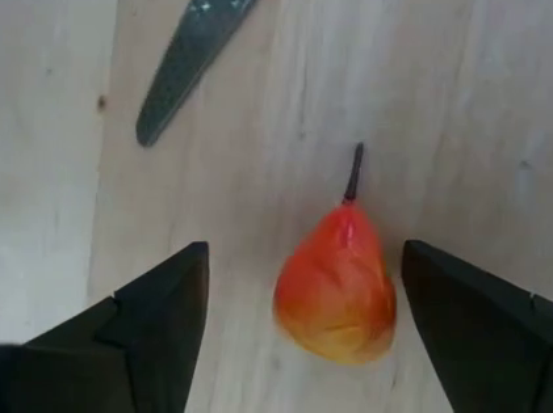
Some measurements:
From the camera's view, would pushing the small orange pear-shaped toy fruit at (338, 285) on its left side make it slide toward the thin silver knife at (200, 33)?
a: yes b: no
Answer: b
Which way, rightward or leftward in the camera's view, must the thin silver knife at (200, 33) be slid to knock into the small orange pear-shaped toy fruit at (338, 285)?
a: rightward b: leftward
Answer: a
